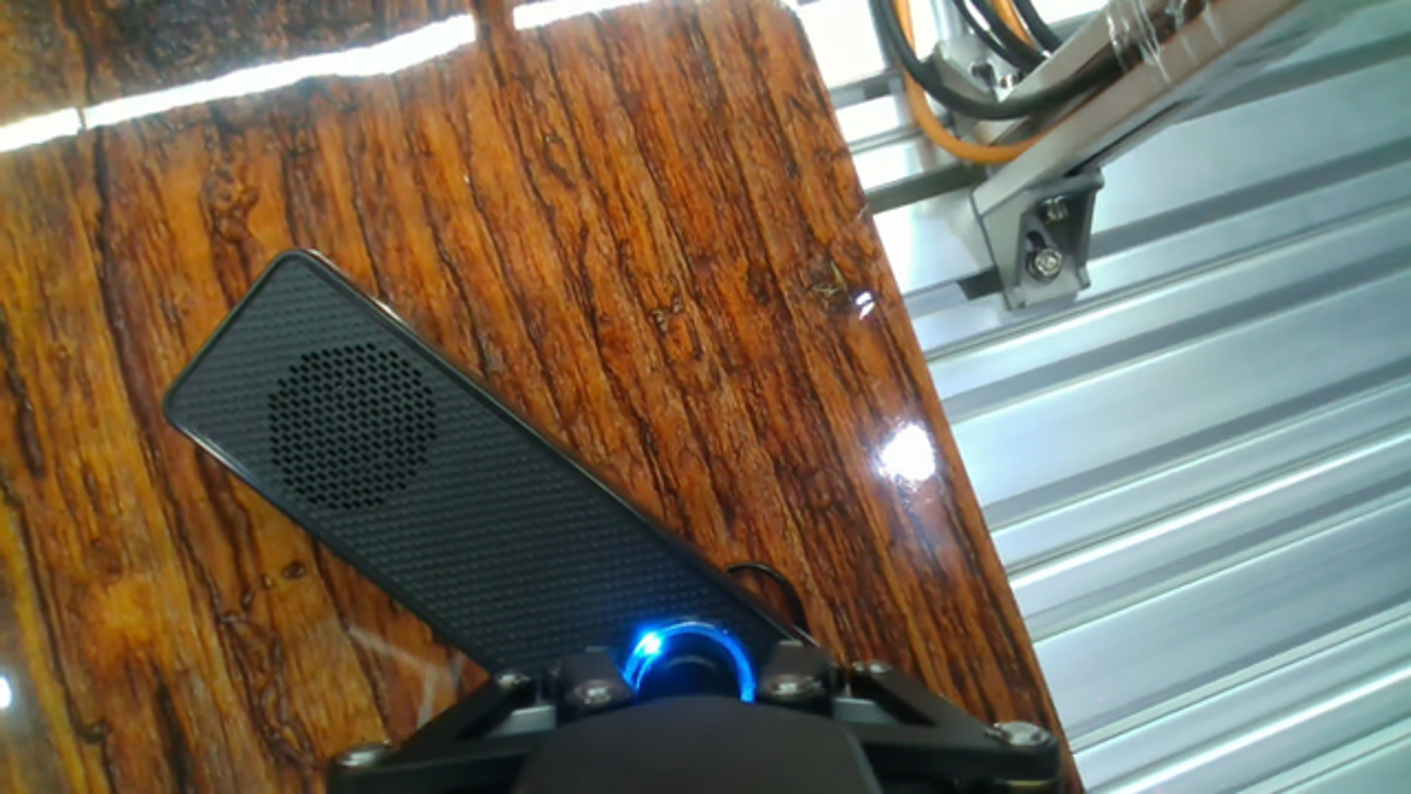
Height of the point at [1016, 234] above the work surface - 22 millimeters
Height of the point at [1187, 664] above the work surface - 0 millimeters
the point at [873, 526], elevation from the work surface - 0 millimeters
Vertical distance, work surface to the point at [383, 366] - 64 millimeters
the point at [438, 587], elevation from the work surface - 61 millimeters
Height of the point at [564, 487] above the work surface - 65 millimeters
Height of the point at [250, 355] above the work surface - 62 millimeters
